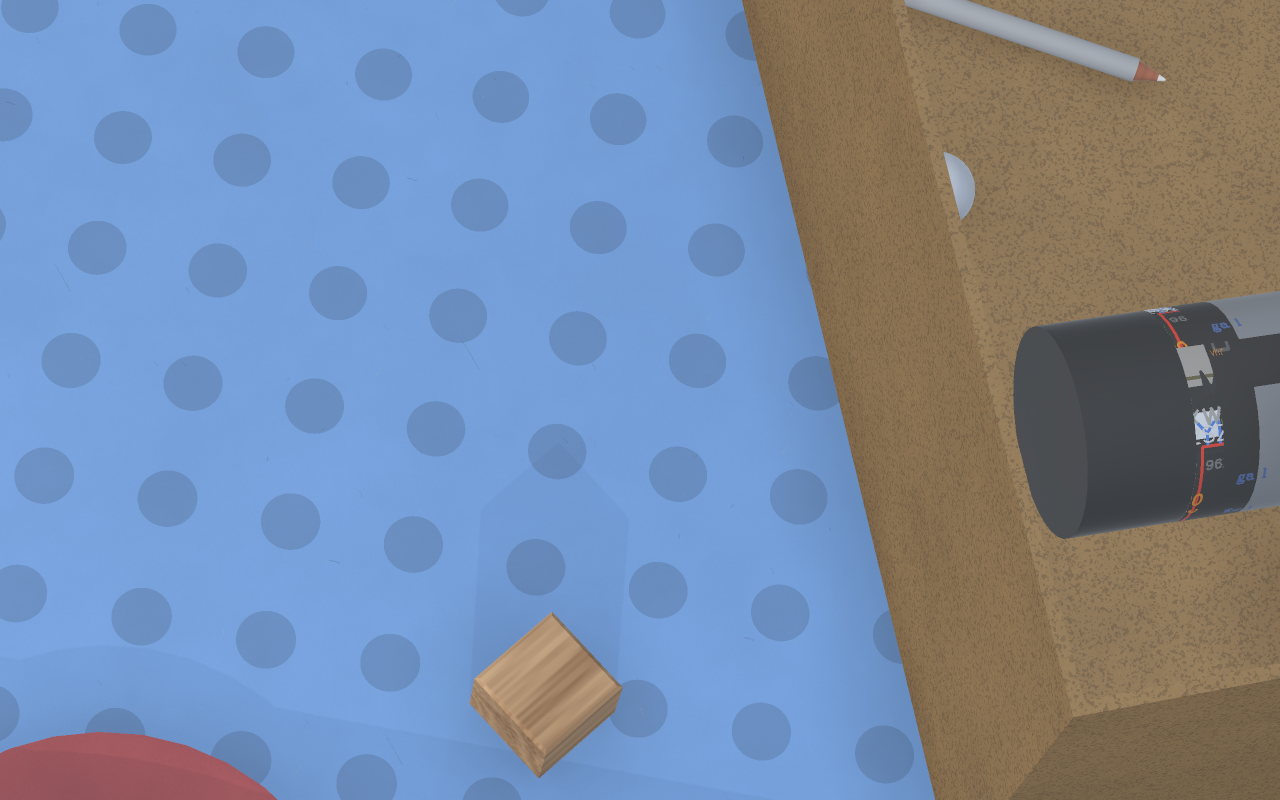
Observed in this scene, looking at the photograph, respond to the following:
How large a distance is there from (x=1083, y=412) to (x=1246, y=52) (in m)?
0.252

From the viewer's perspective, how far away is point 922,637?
4.463 ft

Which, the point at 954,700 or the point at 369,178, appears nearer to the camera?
the point at 954,700

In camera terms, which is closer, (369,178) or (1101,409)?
(1101,409)

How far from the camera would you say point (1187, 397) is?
1312mm

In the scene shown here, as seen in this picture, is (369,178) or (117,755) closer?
(117,755)

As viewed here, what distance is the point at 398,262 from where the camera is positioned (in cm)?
143.6

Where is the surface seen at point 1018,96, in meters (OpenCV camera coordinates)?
(0.148, -0.118, 1.479)

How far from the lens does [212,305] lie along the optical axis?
1.423 m

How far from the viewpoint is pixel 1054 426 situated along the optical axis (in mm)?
1334

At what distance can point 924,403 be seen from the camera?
4.251 ft

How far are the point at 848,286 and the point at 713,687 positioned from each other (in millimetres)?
155

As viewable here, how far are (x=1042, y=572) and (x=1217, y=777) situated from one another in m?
0.168

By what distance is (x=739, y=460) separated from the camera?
4.665 feet

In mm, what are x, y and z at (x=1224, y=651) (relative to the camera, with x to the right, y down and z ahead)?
(217, 94, 1411)

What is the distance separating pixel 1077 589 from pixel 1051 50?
0.712 feet

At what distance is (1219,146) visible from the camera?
148.0 centimetres

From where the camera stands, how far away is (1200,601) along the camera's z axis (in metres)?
1.417

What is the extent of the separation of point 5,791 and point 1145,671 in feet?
1.372

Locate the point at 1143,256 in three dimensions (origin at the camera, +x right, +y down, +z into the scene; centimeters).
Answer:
(19.4, -5.5, 146.2)

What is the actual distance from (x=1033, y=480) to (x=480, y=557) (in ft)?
0.674
